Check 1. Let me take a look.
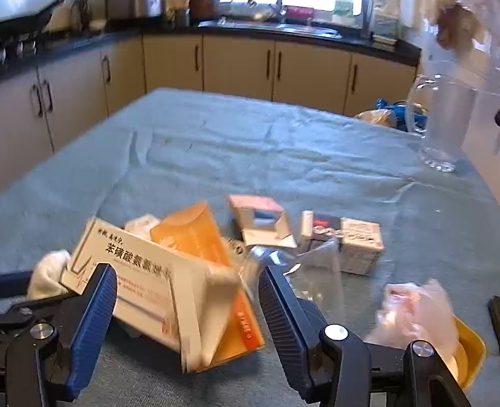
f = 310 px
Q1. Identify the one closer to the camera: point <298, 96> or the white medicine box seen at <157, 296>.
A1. The white medicine box seen at <157, 296> is in front.

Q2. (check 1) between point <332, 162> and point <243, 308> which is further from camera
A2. I think point <332, 162>.

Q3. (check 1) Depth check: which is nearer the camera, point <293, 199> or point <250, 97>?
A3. Should be point <293, 199>.

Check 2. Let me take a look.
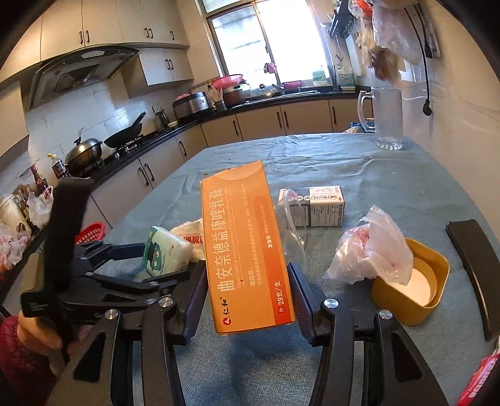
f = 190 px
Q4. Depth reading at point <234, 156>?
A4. 49.7 cm from the camera.

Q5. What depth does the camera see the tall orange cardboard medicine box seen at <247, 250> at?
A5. I'd say 10.9 cm.

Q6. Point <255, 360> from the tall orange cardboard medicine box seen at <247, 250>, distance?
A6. Best guess: 9.1 cm.

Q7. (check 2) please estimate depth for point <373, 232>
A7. Estimated at 10.6 cm.

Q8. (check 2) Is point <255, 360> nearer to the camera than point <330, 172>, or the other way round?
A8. Point <255, 360>, it seems.

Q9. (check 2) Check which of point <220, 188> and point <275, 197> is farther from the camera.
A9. It's point <275, 197>.

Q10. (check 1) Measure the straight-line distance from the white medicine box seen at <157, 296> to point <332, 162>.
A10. Just about 34.4 cm.

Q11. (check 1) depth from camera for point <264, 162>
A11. It's about 41.8 cm away.

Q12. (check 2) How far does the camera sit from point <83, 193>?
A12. Point <83, 193> sits about 9.5 cm away.

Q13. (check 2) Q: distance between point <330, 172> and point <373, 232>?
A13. Somewhere around 23.3 cm.

